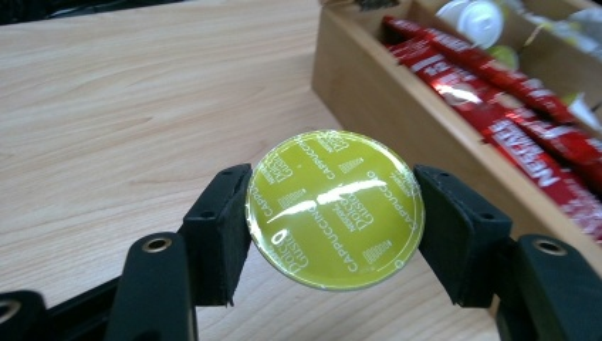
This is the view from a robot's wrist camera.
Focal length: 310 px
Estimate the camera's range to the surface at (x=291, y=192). 8.0 cm.
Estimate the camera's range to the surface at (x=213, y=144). 23.4 cm.
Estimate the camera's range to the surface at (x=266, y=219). 7.7 cm.
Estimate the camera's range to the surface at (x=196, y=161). 22.4 cm.
